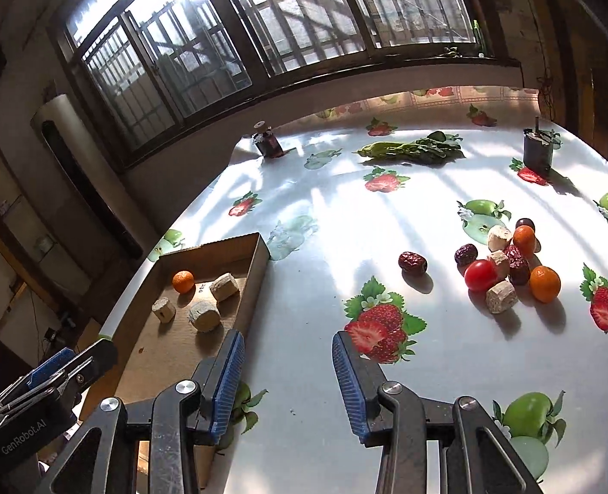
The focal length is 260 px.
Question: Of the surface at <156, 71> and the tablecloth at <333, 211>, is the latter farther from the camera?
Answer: no

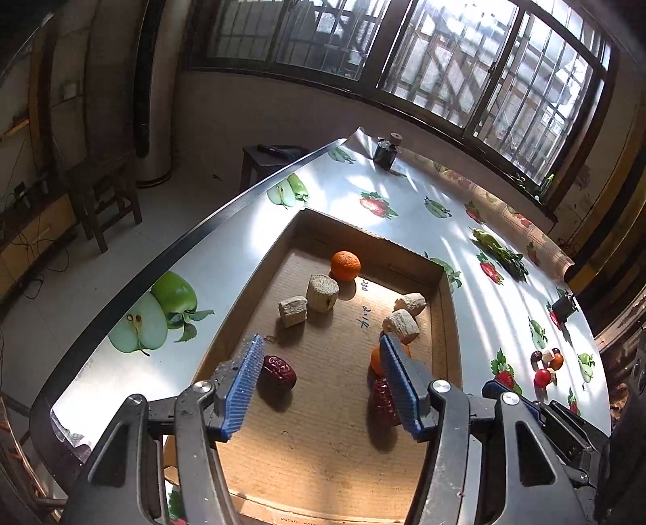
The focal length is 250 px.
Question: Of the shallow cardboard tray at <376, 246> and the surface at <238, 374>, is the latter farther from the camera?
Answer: no

